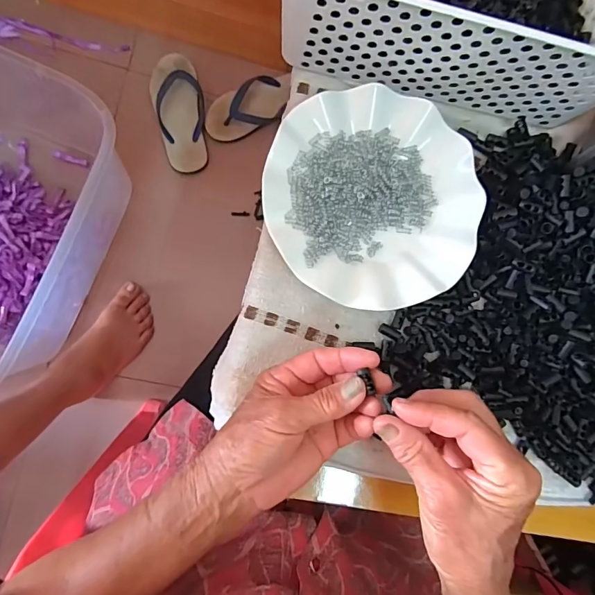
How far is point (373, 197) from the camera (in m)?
0.34
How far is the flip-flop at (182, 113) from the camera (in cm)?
83.2
